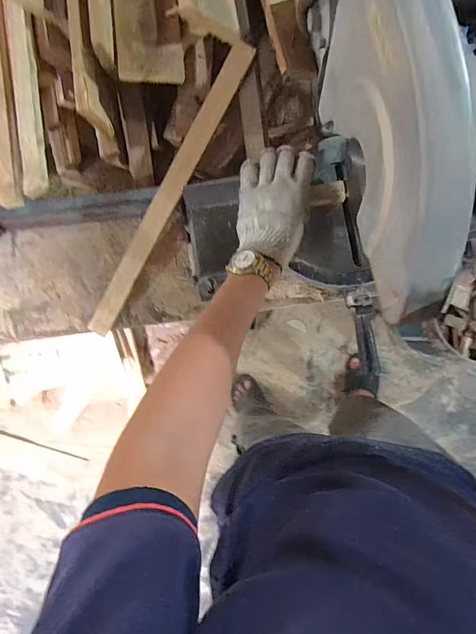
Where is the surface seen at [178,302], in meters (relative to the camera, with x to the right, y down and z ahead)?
(-0.089, -0.021, 0.616)

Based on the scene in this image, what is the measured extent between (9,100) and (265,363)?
0.996m

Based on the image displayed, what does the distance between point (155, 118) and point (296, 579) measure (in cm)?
58.2

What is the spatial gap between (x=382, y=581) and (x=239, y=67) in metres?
0.555

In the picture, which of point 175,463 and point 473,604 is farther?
point 175,463

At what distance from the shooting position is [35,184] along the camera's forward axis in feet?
1.548

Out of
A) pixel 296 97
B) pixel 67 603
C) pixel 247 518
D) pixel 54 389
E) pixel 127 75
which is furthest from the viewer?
pixel 54 389

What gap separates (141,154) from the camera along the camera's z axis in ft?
1.944

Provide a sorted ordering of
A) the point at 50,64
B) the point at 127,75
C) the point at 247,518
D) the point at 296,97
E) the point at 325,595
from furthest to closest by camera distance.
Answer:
the point at 296,97 → the point at 50,64 → the point at 127,75 → the point at 247,518 → the point at 325,595

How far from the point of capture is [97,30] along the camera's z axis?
17.71 inches

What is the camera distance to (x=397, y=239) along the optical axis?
36.6 cm

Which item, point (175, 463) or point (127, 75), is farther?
point (127, 75)

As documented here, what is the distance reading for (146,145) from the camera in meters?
0.592

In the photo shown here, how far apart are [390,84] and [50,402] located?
129.7 cm

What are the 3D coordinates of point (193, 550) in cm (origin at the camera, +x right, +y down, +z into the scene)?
(-2.9, 14.9, 26.1)

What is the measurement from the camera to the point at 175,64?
48.7 cm

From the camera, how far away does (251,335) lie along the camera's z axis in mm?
1307

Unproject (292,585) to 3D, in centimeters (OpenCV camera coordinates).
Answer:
(3.6, 17.7, 26.9)

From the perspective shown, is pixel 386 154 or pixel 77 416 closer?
pixel 386 154

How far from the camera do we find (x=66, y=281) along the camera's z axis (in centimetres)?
62.3

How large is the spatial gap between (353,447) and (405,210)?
0.289 metres

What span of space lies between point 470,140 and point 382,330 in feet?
3.405

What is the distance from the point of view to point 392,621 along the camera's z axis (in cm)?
22.7
